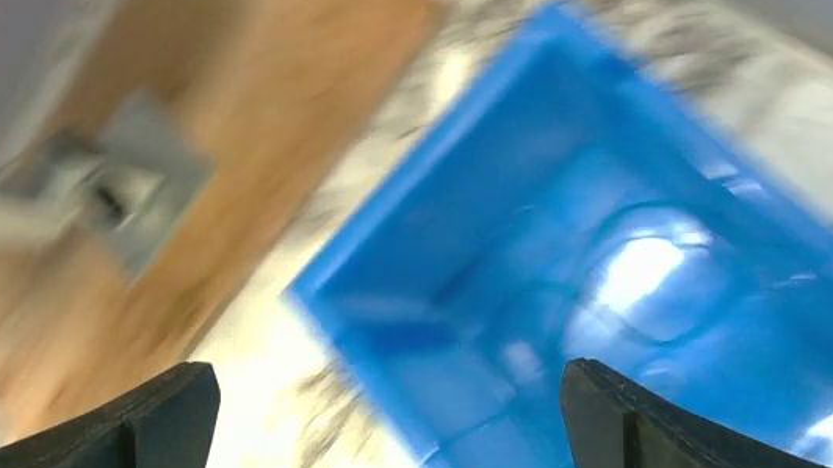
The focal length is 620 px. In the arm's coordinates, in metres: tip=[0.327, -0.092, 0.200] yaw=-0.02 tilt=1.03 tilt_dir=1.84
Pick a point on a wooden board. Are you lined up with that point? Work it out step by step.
Wooden board: at (271, 55)
Going straight down, the gripper lands at: (551, 359)
Error right in the picture ≈ -0.159 m
Error up in the picture ≈ 0.185 m
Picture right, in the arm's axes = (cos(yaw), sin(yaw)) = (cos(-0.02), sin(-0.02)) = (1.000, -0.020)
Picture up, in the arm's axes = (-sin(yaw), cos(yaw)) = (0.020, 1.000)
Move = error right × picture right + error up × picture up = -0.159 × (1.000, -0.020) + 0.185 × (0.020, 1.000) = (-0.155, 0.188) m
Goal = tip + move = (0.327, -0.092) + (-0.155, 0.188) = (0.172, 0.096) m
Distance to move = √((-0.155)² + 0.188²) = 0.244 m
Lined up (within 0.02 m)? 0.244 ≥ 0.02, so no
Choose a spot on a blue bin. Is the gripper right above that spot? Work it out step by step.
Blue bin: at (570, 219)
Going straight down, the gripper lands at: (551, 359)
Error right in the picture ≈ 0.013 m
Error up in the picture ≈ 0.069 m
Picture right, in the arm's axes = (cos(yaw), sin(yaw)) = (cos(-0.02), sin(-0.02)) = (1.000, -0.020)
Picture up, in the arm's axes = (-sin(yaw), cos(yaw)) = (0.020, 1.000)
Move = error right × picture right + error up × picture up = 0.013 × (1.000, -0.020) + 0.069 × (0.020, 1.000) = (0.014, 0.069) m
Goal = tip + move = (0.327, -0.092) + (0.014, 0.069) = (0.341, -0.023) m
Distance to move = √(0.014² + 0.069²) = 0.070 m
Lined up (within 0.02 m)? 0.070 ≥ 0.02, so no
